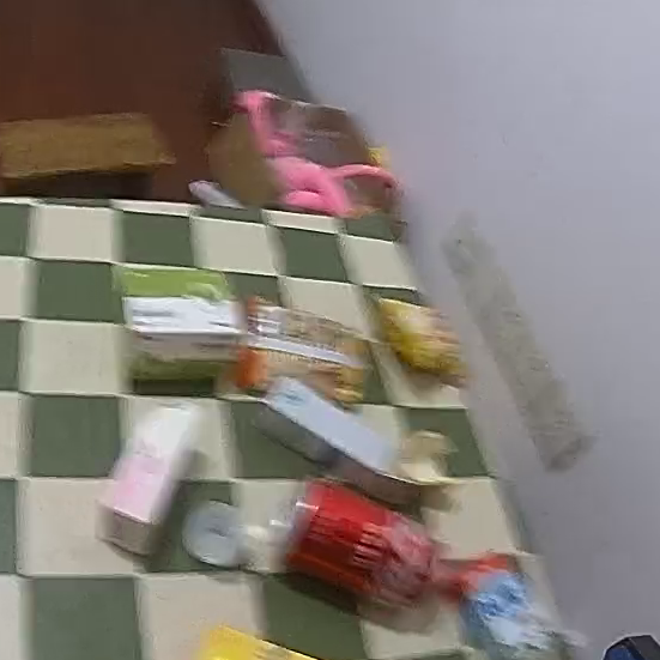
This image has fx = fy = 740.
the red can real width = 2.5 inches.
the red can max extent = 4.3 inches.
